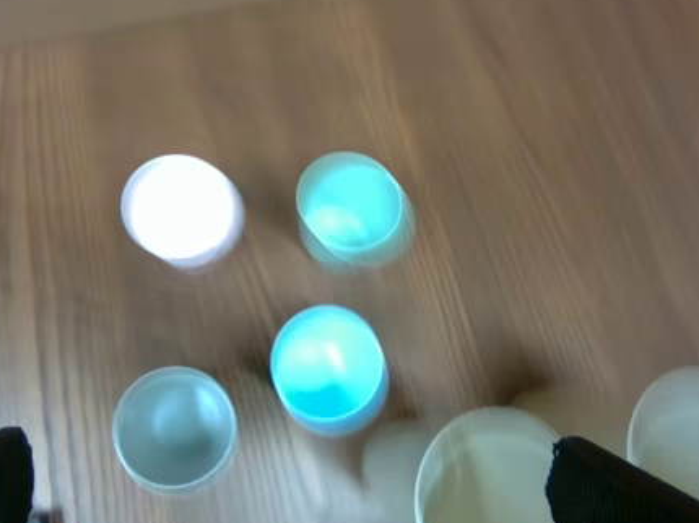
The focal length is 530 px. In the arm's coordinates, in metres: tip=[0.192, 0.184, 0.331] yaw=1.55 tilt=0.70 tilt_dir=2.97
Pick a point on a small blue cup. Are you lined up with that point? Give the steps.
Small blue cup: pixel (329, 367)
Where the gripper would land if it went straight down: (243, 408)
Error right in the picture ≈ 0.062 m
Error up in the picture ≈ 0.031 m
Picture right, in the arm's axes = (cos(yaw), sin(yaw)) = (cos(1.55), sin(1.55)) = (0.021, 1.000)
Picture up, in the arm's axes = (-sin(yaw), cos(yaw)) = (-1.000, 0.021)
Move = error right × picture right + error up × picture up = 0.062 × (0.021, 1.000) + 0.031 × (-1.000, 0.021) = (-0.030, 0.063) m
New position = tip + move = (0.192, 0.184) + (-0.030, 0.063) = (0.162, 0.247) m
Distance to move = √((-0.030)² + 0.063²) = 0.070 m
Lined up (within 0.02 m)? 0.070 ≥ 0.02, so no
